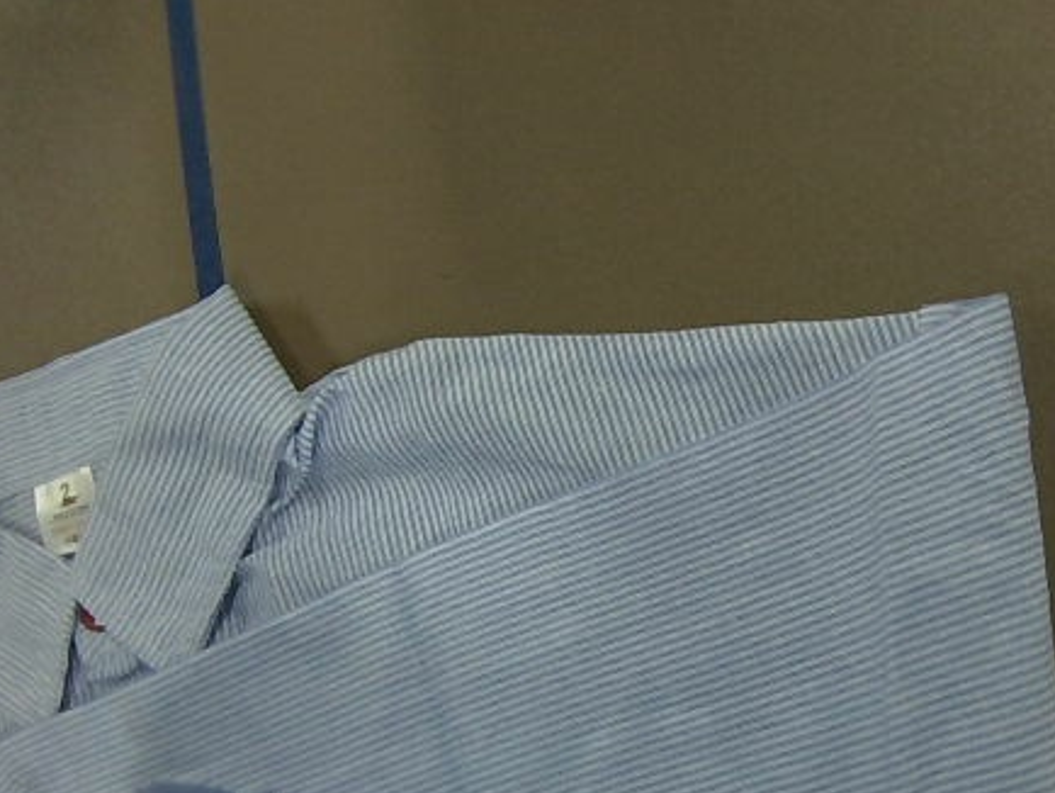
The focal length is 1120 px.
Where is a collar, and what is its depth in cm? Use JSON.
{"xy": [181, 407], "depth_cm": 34.0}
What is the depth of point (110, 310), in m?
0.36
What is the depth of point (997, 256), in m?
0.28
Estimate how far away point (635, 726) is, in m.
0.30
